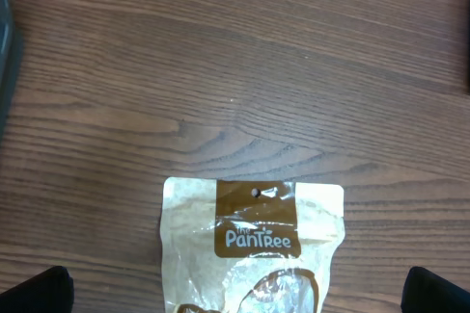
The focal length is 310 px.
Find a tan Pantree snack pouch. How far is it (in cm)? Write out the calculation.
Position in the image: (252, 232)
Edge pixels: (162, 262), (330, 262)
Size in the image = 330 - 162 = 168 px
True size ≈ 14.1 cm
Depth = focal length · true size / size in the image = 310 · 14.1 / 168 = 26.0 cm
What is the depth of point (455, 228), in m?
0.302
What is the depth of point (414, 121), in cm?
30.0
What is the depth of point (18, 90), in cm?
24.9
